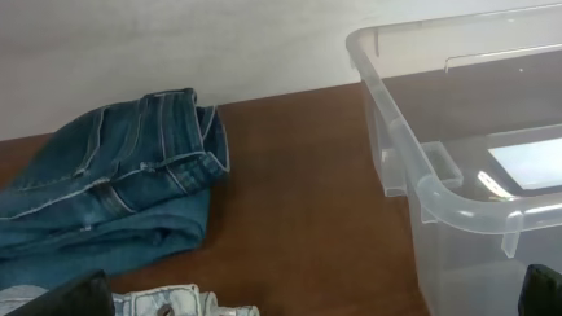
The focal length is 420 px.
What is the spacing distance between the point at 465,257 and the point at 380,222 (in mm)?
174

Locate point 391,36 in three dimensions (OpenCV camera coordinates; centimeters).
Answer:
(10.2, -11.1, 37.5)

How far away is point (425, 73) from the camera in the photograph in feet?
1.303

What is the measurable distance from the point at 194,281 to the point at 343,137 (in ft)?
0.789

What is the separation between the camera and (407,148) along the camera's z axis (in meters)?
0.212

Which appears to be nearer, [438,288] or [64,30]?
[438,288]

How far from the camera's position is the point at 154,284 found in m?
0.344

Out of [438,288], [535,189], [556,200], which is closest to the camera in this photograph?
[556,200]

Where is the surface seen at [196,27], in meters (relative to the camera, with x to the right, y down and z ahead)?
(-0.112, -0.175, 0.569)

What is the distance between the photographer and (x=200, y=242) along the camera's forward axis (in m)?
0.361

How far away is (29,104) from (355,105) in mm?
453

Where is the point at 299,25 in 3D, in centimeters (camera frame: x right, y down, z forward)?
(2.7, -18.4, 57.5)

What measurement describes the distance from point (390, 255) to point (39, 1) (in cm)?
52.3

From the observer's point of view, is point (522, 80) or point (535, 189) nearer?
point (535, 189)

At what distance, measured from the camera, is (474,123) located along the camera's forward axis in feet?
1.400

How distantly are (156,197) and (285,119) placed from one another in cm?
23.8

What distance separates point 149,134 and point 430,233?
325 millimetres

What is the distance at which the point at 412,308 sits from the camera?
284mm

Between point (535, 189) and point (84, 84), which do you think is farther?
point (84, 84)

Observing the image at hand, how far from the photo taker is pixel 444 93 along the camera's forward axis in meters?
0.409

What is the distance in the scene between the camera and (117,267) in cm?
35.6

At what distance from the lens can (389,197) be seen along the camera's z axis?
389 millimetres

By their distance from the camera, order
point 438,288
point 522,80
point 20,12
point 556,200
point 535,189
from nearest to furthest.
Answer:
1. point 556,200
2. point 438,288
3. point 535,189
4. point 522,80
5. point 20,12
